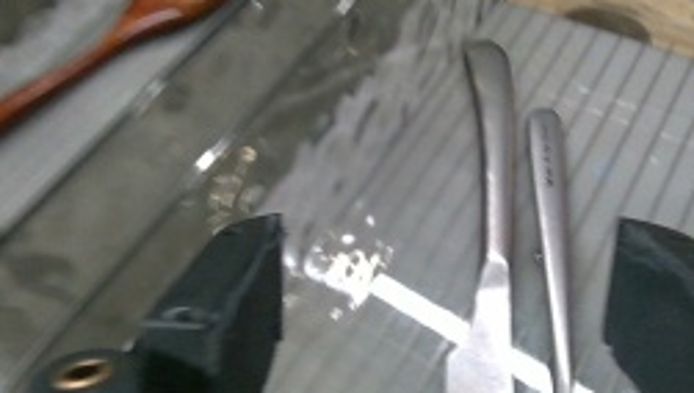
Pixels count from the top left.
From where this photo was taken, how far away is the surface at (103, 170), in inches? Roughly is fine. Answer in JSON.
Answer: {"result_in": 7}
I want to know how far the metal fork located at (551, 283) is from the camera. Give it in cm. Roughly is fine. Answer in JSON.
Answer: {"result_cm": 20}
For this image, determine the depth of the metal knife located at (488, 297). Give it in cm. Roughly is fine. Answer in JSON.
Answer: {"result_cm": 20}
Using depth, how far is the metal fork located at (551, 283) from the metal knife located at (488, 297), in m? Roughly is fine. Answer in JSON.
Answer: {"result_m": 0.02}
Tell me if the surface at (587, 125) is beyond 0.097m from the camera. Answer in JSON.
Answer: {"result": true}
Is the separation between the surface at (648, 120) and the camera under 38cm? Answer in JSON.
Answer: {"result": true}
